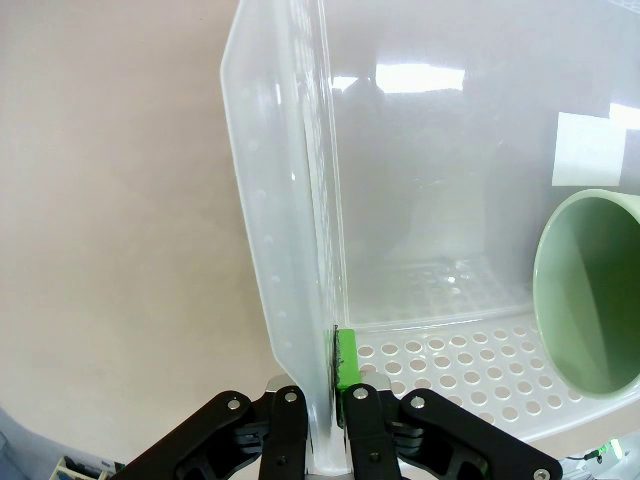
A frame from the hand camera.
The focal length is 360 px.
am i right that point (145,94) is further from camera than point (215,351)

No

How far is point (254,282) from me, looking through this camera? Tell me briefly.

About 186 mm from the camera.

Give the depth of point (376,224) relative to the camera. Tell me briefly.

I'd estimate 194 mm.

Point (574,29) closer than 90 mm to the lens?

No

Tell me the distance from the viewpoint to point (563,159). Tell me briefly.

Looks like 172 mm.

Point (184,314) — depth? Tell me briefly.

Point (184,314) sits about 197 mm away.

